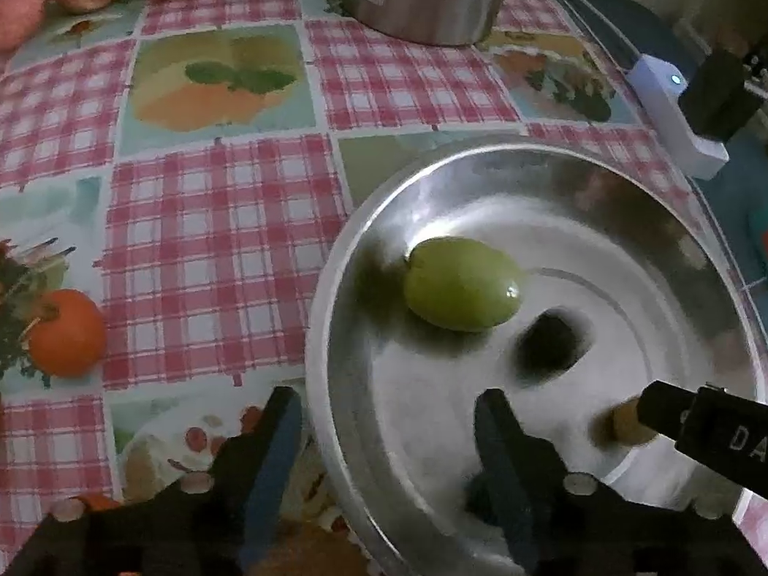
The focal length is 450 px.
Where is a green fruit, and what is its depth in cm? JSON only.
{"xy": [462, 283], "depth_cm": 17.0}
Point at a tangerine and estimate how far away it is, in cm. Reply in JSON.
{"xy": [65, 343], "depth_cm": 13.9}
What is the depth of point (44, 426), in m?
0.15
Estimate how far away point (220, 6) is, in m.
0.28
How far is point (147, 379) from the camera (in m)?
0.17
